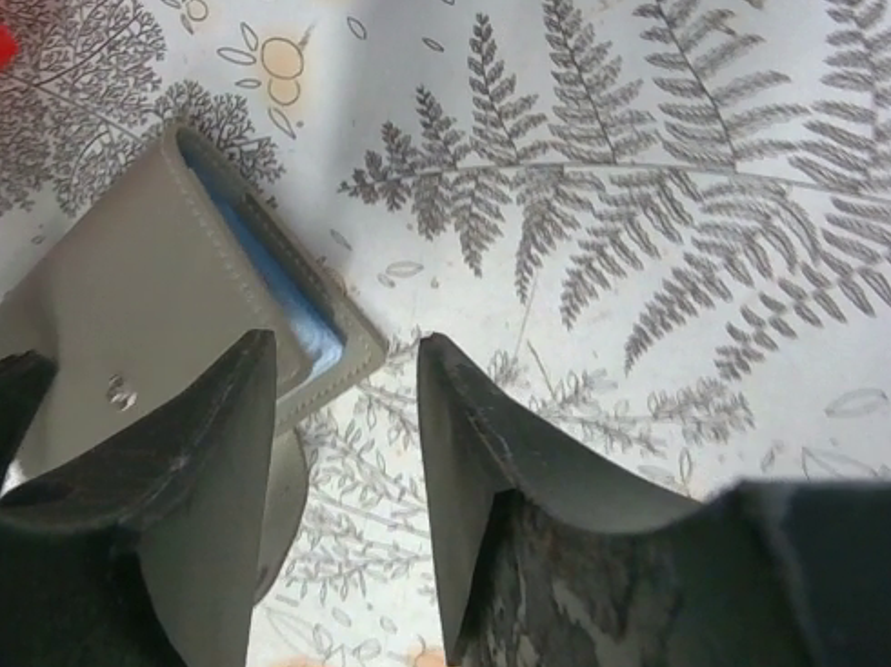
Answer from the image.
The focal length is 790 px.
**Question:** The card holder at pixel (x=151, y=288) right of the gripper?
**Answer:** no

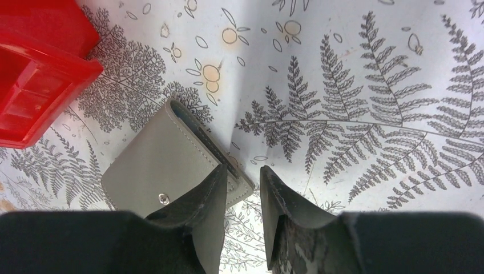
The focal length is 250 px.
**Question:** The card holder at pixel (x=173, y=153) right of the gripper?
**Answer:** no

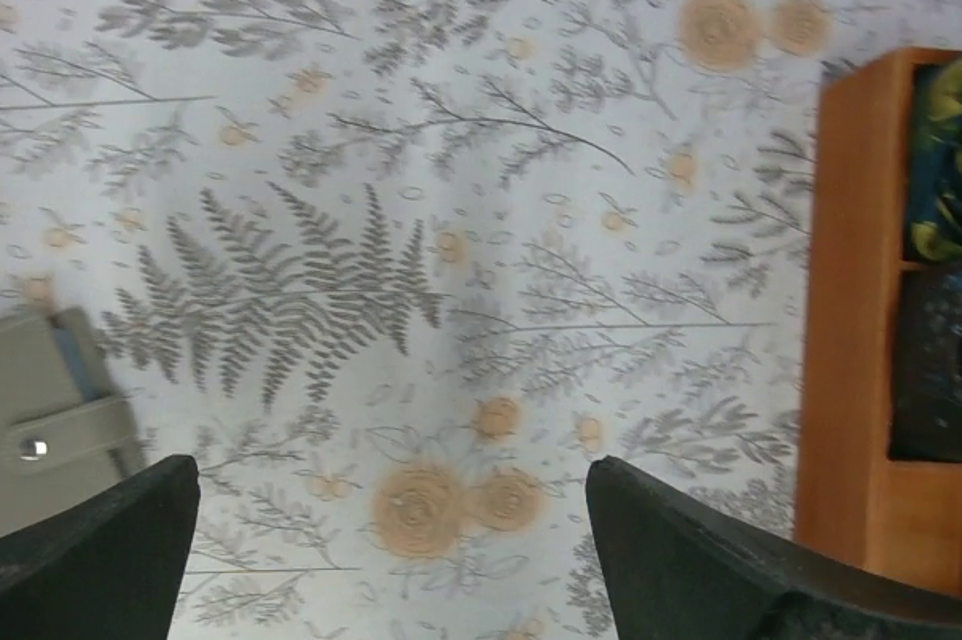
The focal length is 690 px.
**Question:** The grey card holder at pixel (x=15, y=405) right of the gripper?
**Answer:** no

